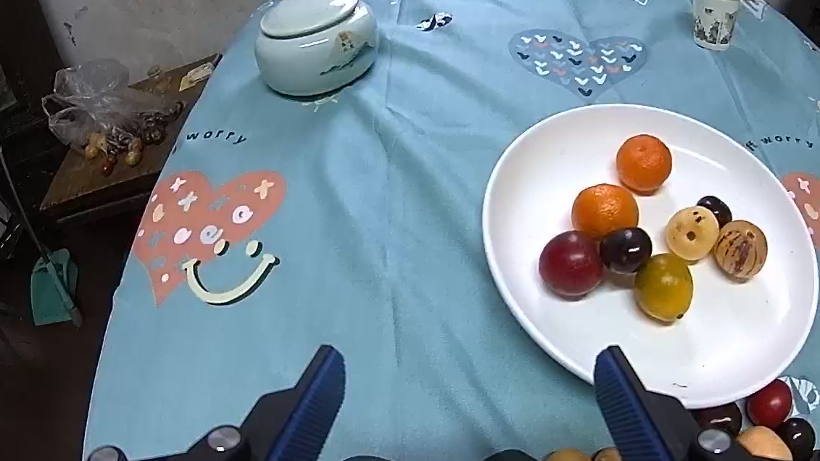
If you removed whichever of the paper cup or the pale ceramic jar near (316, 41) is further left in the image, which would remain? -> the paper cup
Looking at this photo, which side of the pale ceramic jar holds the dark red fruit near (570, 267), right or left? -> right
If both were equally far from the lens, would the dark red fruit near (570, 267) block more of the view behind it than the pale ceramic jar? -> no
The paper cup lands on which side, right or left, if the image is flipped top-to-bottom? -> right
At the same range, which of the pale ceramic jar or the dark red fruit near (570, 267) would return fewer points to a depth camera? -> the dark red fruit
Which way, left or right, is the correct direction to pan the camera to centre the dark red fruit near (570, 267)? -> right
